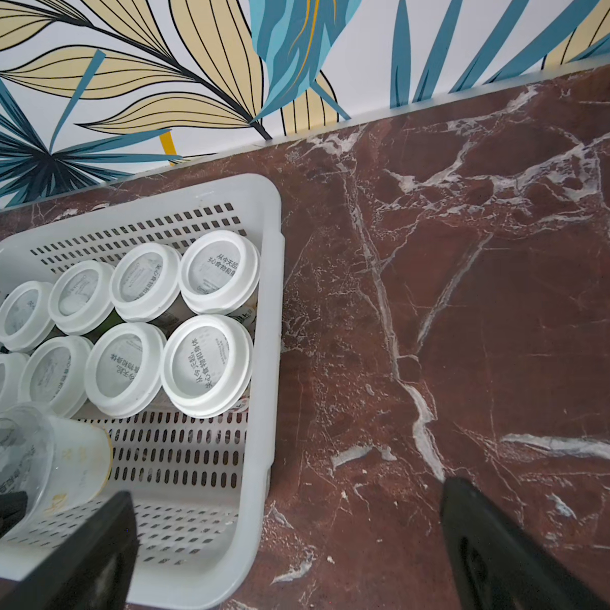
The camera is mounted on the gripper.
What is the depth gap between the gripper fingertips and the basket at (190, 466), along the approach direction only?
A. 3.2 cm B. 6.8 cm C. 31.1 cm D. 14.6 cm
D
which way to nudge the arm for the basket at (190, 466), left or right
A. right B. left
B
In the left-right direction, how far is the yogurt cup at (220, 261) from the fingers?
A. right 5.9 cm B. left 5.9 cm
B
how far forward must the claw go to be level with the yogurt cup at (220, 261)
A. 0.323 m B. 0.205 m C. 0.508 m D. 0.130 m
B
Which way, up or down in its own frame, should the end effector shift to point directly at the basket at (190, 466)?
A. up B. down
B
